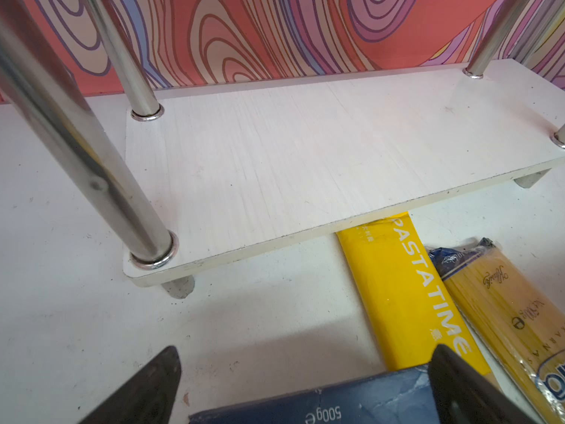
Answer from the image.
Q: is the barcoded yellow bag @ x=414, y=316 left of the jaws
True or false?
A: False
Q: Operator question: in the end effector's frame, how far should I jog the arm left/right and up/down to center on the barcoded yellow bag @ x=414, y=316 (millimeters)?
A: 94 mm right; 72 mm down
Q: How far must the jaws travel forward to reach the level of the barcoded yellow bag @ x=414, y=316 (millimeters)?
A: 87 mm
